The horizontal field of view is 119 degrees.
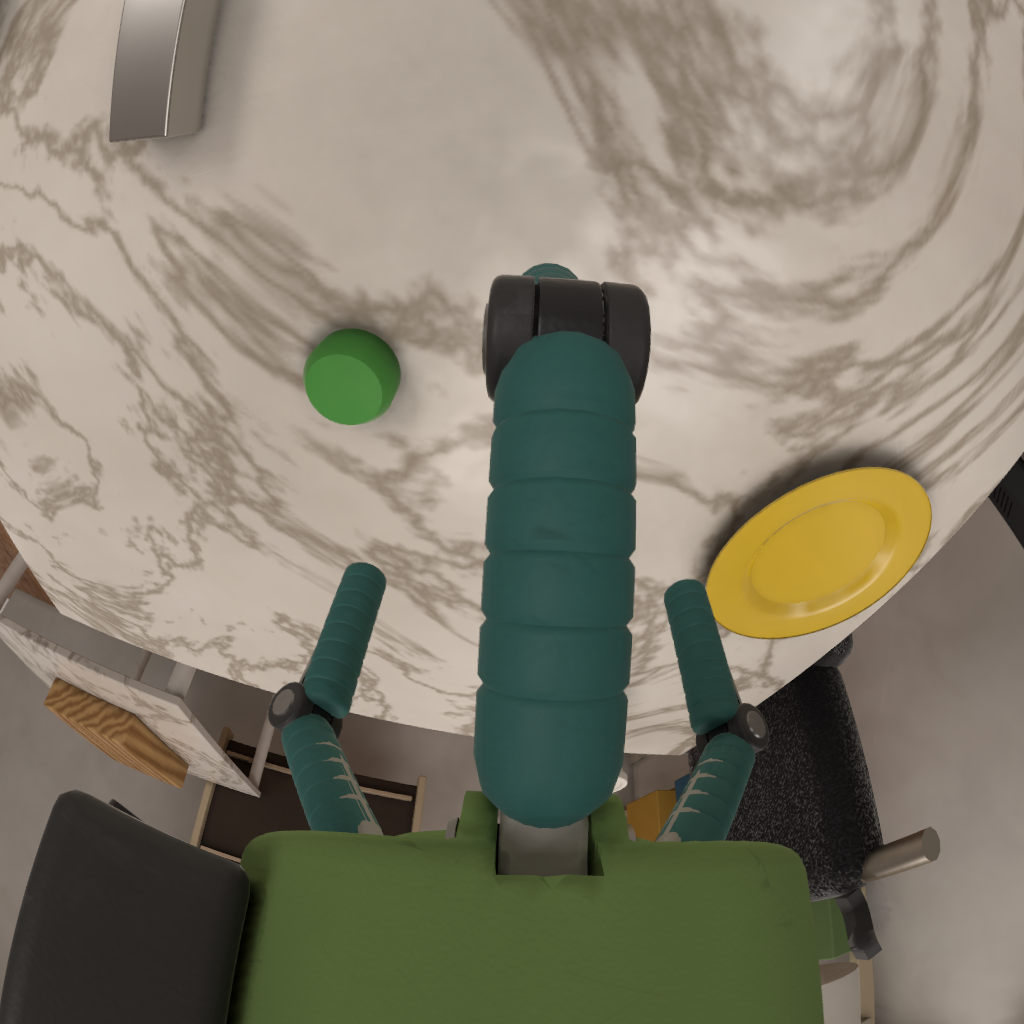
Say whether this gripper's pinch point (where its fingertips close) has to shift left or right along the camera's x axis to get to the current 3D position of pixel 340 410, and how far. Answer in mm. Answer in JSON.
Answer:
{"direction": "left", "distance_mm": 96}

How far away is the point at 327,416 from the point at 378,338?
5.0 centimetres

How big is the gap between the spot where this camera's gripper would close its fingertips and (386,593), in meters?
0.293

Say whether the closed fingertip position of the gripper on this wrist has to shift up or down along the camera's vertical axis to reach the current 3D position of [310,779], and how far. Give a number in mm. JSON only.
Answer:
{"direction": "down", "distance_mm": 57}

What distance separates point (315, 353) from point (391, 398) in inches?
1.85

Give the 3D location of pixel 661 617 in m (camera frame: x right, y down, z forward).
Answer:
(0.128, 0.090, 0.400)

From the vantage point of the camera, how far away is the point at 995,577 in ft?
3.306

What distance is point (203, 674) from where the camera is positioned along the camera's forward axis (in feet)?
8.800

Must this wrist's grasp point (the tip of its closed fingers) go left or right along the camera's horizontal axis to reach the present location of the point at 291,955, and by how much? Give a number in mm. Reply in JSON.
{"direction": "left", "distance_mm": 25}

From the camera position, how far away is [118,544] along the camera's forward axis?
0.380 m

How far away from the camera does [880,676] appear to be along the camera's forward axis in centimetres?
140.3

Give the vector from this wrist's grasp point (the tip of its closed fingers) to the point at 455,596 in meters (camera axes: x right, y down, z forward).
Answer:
(-0.051, 0.069, 0.260)

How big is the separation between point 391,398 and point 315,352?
0.155ft

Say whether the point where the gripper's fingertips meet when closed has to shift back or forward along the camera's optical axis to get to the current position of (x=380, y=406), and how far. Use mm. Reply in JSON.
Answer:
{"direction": "forward", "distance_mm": 113}

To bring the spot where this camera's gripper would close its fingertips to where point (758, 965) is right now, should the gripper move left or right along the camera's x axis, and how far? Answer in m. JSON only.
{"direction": "right", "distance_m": 0.016}

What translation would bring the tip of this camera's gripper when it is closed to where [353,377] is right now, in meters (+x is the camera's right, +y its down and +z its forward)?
(-0.085, -0.067, 0.101)

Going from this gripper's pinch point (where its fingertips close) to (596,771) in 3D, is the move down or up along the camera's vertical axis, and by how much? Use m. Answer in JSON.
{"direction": "down", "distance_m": 0.022}

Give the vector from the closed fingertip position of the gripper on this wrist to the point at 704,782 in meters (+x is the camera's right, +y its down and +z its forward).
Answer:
(0.037, 0.060, -0.040)

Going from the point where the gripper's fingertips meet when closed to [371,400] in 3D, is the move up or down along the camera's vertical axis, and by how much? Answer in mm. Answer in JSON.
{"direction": "up", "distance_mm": 57}

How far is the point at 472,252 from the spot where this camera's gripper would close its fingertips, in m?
0.145
